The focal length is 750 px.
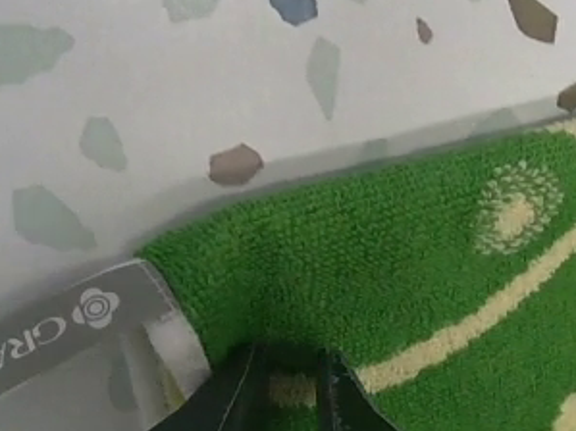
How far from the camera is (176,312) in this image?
0.132 meters

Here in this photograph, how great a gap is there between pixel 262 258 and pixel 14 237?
43mm

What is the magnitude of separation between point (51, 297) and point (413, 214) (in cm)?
6.9

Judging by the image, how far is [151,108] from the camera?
0.135 meters

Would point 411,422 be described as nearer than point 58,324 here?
No

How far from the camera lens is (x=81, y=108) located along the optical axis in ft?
0.429

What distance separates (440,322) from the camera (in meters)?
0.157

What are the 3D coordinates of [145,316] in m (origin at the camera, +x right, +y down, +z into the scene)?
(-0.024, 0.017, 0.130)

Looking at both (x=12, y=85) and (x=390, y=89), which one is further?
(x=390, y=89)

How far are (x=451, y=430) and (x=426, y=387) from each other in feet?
0.046

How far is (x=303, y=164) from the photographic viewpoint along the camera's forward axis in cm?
14.7

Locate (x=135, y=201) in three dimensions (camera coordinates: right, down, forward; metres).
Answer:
(-0.027, -0.003, 0.138)

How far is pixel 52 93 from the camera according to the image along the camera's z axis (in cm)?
12.9

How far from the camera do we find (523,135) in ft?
0.517

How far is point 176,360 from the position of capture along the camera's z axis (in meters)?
0.134

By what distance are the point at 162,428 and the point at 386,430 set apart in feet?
0.097

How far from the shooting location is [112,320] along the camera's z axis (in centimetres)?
12.9

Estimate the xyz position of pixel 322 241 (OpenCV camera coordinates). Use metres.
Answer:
(0.007, 0.005, 0.142)

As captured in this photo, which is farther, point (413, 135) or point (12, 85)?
point (413, 135)

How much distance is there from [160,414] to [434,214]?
0.067 meters

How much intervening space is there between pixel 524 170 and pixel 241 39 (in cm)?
6.4
